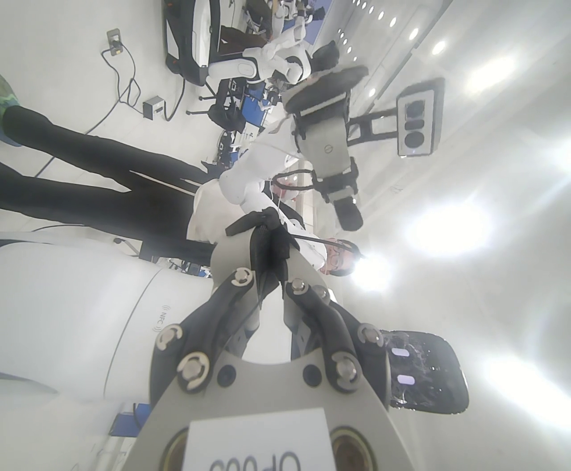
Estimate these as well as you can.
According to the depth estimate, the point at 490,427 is 2.91 m from the camera.
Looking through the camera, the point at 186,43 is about 1.69 m away.
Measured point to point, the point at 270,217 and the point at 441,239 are 4.59 m apart.
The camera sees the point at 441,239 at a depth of 3.59 m.
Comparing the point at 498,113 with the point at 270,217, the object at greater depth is the point at 498,113.
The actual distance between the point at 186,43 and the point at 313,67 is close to 1.16 m.
